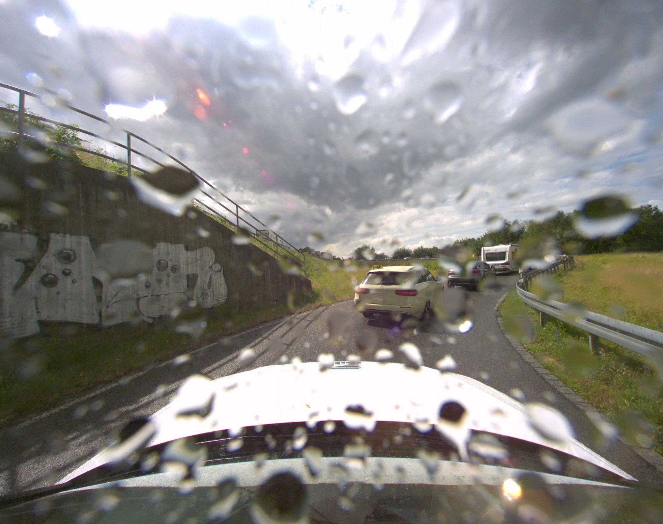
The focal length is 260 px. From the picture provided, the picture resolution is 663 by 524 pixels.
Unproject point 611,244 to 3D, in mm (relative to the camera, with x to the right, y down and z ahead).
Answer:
(61472, -3739, 55347)

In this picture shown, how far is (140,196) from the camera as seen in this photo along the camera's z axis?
651cm

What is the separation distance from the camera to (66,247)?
16.7 ft

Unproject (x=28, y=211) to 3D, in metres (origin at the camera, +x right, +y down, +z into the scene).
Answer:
(-5.28, -0.87, 4.63)

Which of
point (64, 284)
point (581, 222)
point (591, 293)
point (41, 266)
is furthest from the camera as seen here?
point (581, 222)

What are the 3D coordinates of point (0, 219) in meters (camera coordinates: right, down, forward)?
(-5.36, -0.68, 4.30)

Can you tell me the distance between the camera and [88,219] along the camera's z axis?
17.9 feet

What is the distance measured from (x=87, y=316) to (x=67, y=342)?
1.79 feet

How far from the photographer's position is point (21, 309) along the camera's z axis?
14.5 ft

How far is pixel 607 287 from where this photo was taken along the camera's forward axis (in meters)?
11.4

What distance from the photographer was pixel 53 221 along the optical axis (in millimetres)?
4892

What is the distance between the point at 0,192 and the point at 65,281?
1676 millimetres

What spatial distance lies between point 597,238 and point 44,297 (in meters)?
80.4

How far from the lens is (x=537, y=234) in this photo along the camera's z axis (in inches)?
2464

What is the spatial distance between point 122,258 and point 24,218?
1662mm

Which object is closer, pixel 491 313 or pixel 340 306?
pixel 491 313

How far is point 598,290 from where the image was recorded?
11.2 meters

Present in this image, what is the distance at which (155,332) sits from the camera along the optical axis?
20.8ft

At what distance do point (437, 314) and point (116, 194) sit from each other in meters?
8.75

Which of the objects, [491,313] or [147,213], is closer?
[147,213]

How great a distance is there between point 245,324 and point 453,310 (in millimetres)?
6280

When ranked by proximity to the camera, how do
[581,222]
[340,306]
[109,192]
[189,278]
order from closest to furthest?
[109,192] < [189,278] < [340,306] < [581,222]

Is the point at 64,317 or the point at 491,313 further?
the point at 491,313
